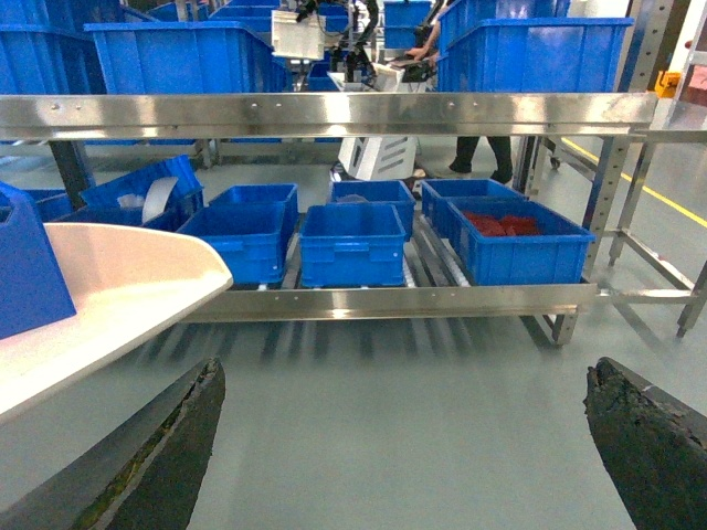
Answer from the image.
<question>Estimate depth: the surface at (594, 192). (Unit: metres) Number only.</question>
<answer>1.38</answer>
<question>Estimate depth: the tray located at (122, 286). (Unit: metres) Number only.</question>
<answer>0.29</answer>
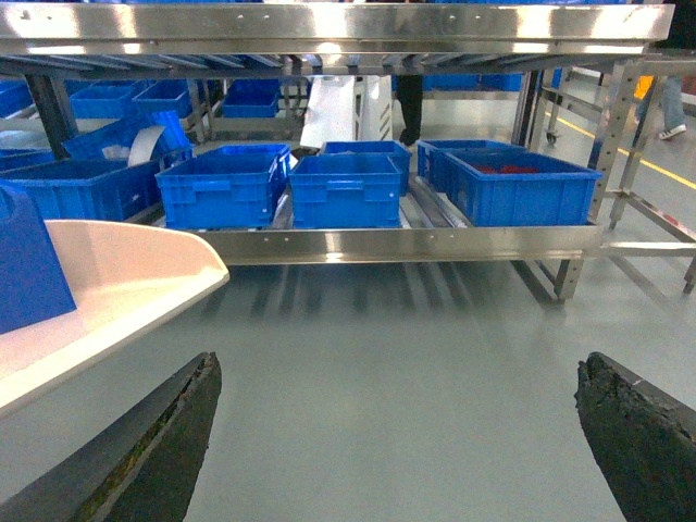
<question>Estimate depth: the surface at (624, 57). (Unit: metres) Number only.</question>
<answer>1.09</answer>
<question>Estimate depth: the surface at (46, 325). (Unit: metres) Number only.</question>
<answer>0.26</answer>
